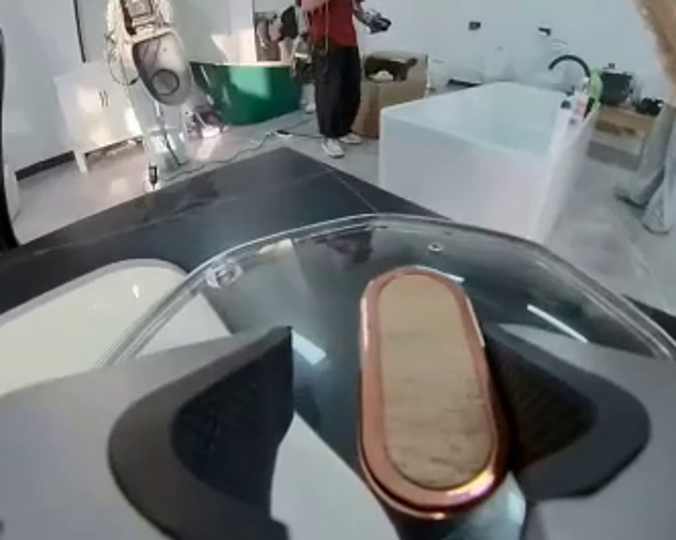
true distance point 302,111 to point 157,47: 1.8 m.
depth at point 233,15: 2.4 m.
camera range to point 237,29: 2.5 m.
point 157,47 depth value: 1.3 m.
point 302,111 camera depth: 2.9 m.
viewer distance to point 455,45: 3.5 m.
